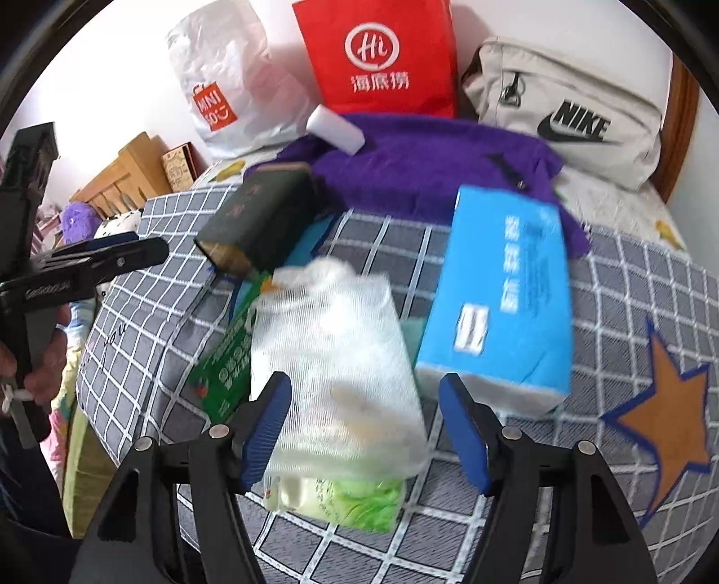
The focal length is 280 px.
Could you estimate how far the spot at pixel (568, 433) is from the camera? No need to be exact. Approximately 13 cm
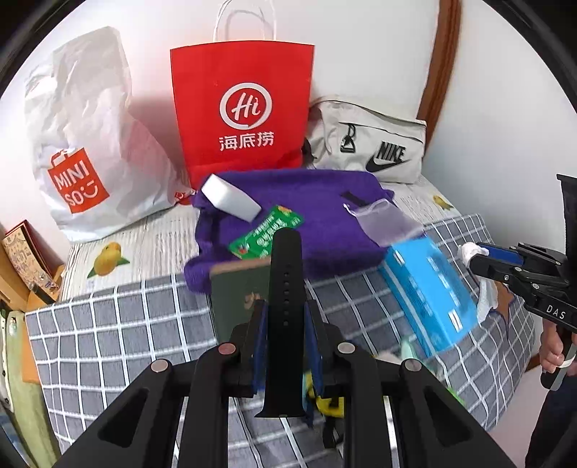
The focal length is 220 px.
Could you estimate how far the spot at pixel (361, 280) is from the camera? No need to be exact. Approximately 30 cm
